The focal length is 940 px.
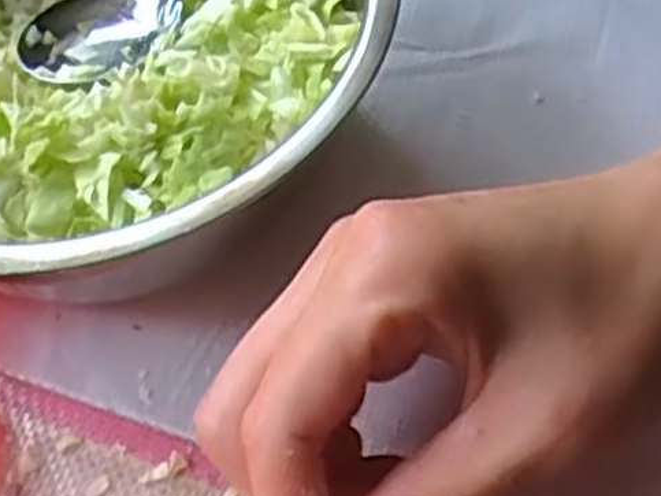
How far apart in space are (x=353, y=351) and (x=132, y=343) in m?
0.122

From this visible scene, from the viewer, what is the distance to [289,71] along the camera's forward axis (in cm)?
27.2

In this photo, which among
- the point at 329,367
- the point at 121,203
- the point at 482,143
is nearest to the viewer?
the point at 329,367

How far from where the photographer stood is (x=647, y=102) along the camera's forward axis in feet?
1.056

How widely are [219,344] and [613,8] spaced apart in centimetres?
19.0

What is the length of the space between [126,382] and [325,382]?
111mm

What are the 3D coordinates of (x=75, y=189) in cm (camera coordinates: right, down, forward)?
(-6.7, -1.6, 24.9)

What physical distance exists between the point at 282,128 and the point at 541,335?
101 millimetres

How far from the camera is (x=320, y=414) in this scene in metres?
0.192

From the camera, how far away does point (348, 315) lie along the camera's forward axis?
18.8 cm

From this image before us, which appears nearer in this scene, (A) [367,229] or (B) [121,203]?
(A) [367,229]

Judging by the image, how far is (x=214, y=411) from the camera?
211mm

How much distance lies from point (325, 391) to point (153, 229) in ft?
0.204

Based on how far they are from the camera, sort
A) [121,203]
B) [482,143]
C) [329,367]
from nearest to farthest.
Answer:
[329,367] → [121,203] → [482,143]

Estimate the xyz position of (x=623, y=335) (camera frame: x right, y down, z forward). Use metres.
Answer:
(0.061, 0.018, 0.198)

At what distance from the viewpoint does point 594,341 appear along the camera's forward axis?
197mm

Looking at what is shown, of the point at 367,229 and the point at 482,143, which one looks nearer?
the point at 367,229

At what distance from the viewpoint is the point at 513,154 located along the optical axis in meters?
0.320

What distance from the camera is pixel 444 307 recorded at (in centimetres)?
19.0

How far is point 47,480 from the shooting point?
10.62 inches

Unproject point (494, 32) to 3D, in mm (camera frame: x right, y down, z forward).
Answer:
(61, -80, 342)
